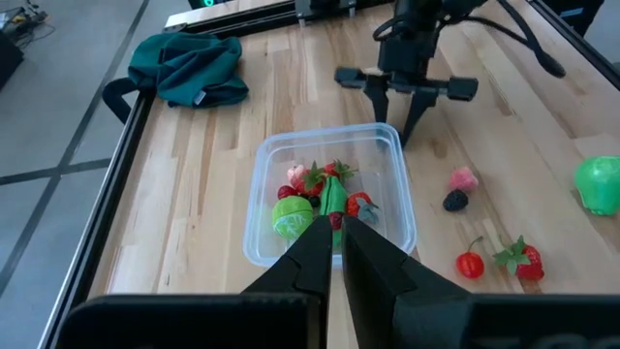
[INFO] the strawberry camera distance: 11.8 inches
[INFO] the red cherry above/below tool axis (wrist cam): down by 5.2 inches
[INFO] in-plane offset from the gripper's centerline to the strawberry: right by 7.6 inches; down by 4.8 inches
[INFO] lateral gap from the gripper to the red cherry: right by 5.7 inches
